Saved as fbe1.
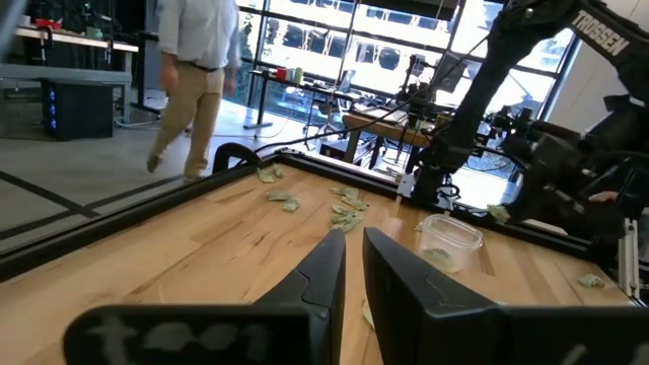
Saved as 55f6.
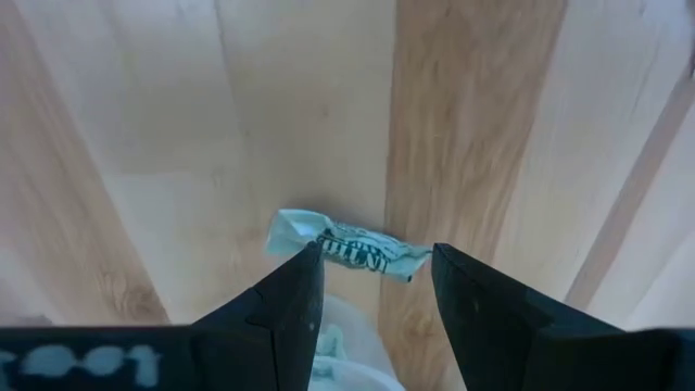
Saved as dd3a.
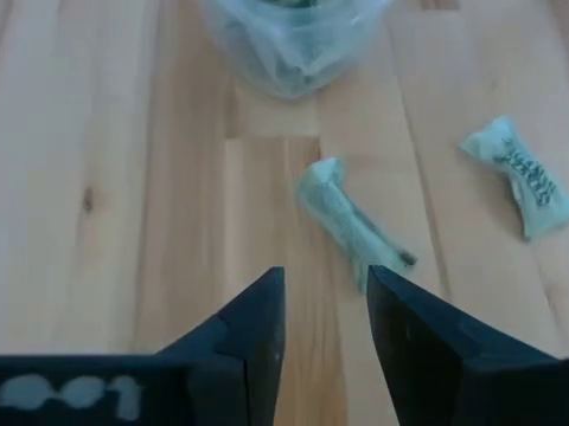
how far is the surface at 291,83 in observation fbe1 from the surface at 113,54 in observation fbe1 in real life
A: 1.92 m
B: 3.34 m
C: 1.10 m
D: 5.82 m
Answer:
A
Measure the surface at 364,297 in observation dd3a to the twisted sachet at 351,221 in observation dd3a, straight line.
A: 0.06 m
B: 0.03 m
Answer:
B
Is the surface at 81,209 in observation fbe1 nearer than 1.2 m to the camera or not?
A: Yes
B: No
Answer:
B
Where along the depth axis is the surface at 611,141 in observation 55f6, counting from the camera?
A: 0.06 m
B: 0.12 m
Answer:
B
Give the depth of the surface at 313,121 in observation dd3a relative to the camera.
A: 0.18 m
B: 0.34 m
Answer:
A
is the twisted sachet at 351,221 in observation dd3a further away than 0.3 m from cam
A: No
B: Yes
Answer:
A
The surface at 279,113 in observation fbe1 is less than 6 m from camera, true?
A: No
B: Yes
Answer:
B
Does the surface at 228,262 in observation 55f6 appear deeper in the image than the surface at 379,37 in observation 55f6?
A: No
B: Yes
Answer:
B
